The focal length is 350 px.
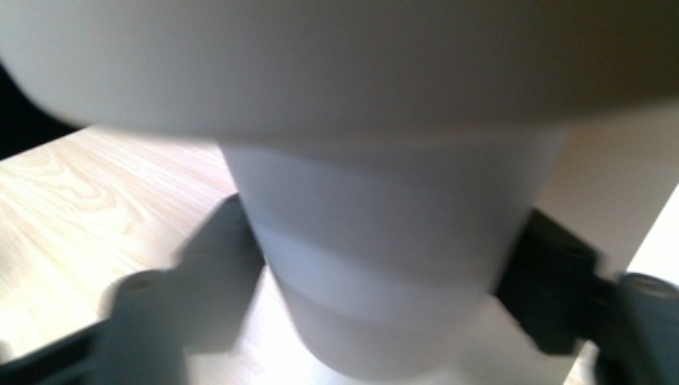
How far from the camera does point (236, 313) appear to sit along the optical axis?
78 mm

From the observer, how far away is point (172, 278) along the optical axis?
6.6 cm

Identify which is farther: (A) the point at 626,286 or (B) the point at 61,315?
(B) the point at 61,315

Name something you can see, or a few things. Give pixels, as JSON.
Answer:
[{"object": "lowest white paper cup", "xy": [385, 209]}, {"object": "wide white collar", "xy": [337, 64]}]

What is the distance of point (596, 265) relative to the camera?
0.068m

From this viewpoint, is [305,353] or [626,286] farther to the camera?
[305,353]

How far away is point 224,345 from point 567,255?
0.074 m

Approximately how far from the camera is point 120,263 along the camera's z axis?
262 millimetres

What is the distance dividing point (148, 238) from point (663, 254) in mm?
390

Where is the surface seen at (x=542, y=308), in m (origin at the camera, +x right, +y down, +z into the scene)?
(0.044, 0.025, 0.074)

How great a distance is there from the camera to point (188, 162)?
1.317ft

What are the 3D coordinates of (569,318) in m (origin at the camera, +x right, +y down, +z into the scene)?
(0.048, 0.026, 0.072)

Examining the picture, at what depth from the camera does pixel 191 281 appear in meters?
0.066

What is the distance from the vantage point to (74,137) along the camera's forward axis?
49.1cm

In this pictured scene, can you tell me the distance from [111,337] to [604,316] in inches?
3.34

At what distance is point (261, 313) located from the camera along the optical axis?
0.217 metres

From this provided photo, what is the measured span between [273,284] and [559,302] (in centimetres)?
19.3
